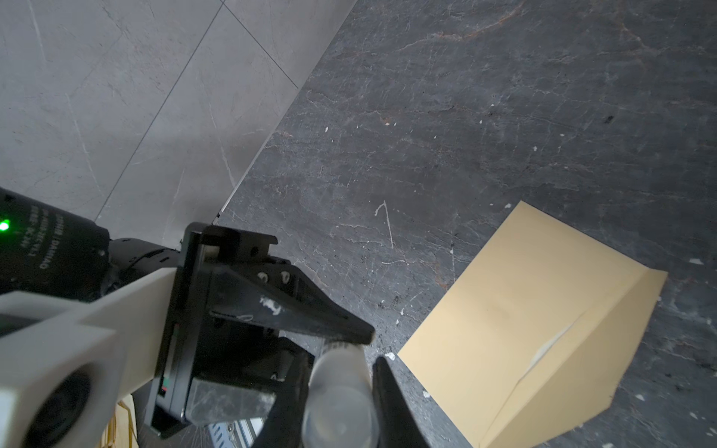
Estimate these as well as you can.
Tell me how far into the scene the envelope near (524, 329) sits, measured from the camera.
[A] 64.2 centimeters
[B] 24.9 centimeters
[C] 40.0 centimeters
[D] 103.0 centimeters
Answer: B
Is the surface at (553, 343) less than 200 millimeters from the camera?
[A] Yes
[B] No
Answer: B
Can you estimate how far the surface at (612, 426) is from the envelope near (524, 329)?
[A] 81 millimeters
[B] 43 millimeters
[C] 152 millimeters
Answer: A
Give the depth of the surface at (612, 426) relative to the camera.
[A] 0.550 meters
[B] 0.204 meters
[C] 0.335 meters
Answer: B
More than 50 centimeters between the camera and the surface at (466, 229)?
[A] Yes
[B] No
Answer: B
